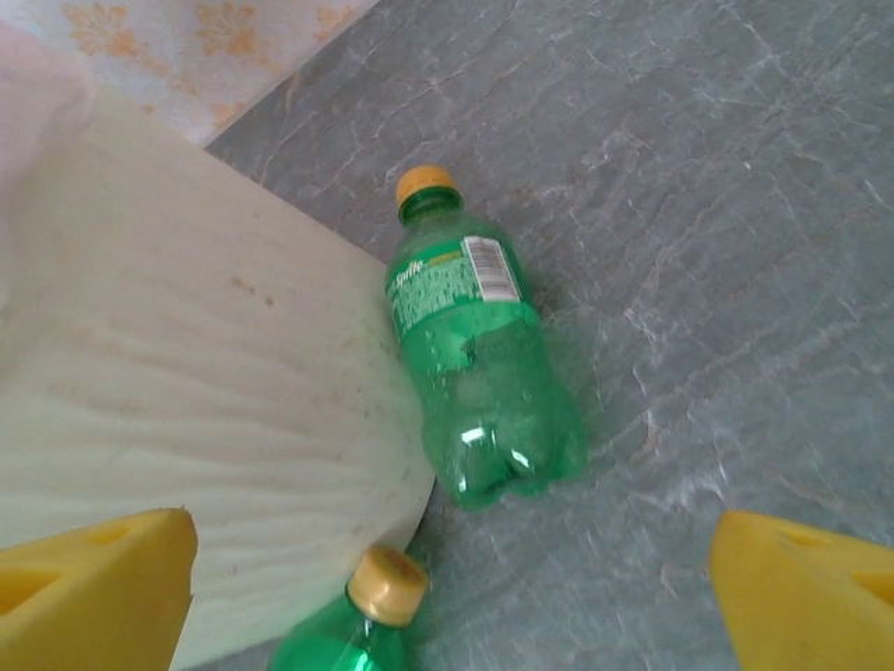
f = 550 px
Measuring in pixels up from the bottom edge of the photo, is the green bottle seen at (504, 425) at a greater height than the orange cap seen at (386, 586)? Answer: yes
If the image were rotated 180 degrees, which side would the faintly ribbed cream bin seen at (200, 362) be on, right or left? Answer: right
In normalised coordinates running from -1 at the right edge to +1 at the left edge, is the faintly ribbed cream bin seen at (200, 362)'s horizontal coordinate positive or negative? Answer: positive
Using the usual image convention with the origin at the top-left corner, which has a greater row index: the orange cap seen at (386, 586) or the green bottle seen at (504, 425)? Answer: the orange cap
